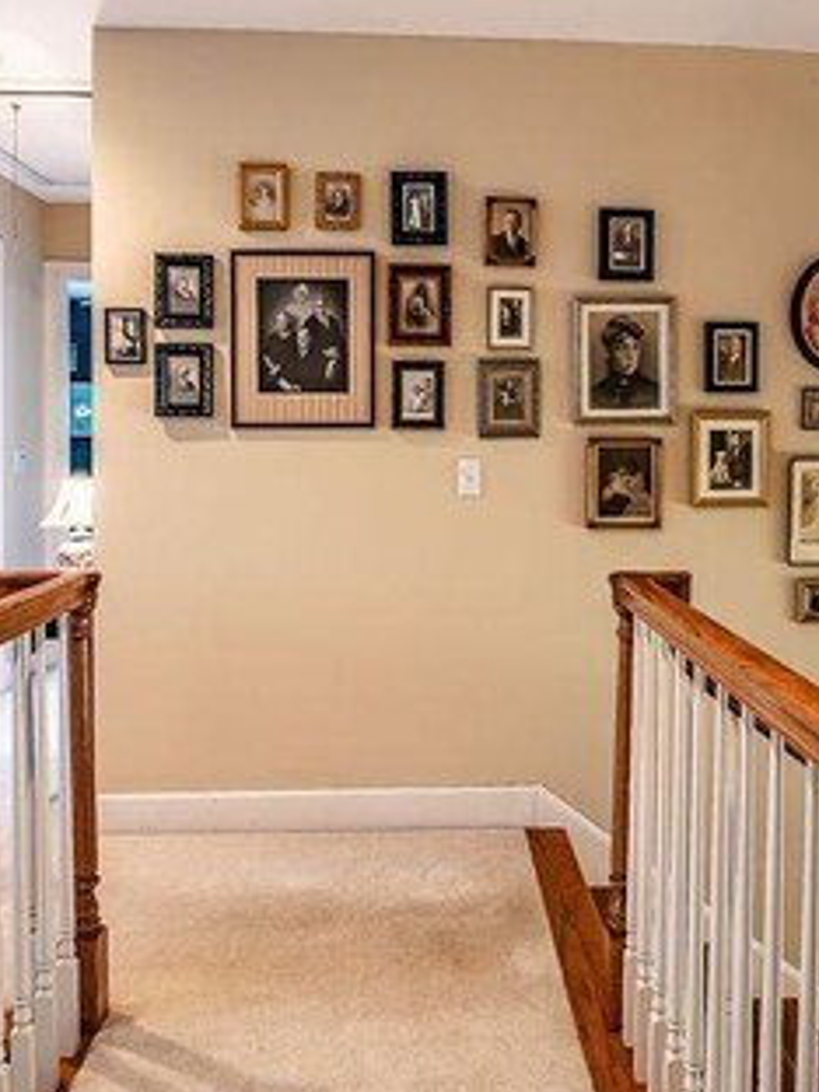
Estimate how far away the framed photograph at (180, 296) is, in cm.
297.7
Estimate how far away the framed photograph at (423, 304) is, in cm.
302.9
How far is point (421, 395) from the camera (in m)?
3.041
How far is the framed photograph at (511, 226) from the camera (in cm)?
302.5
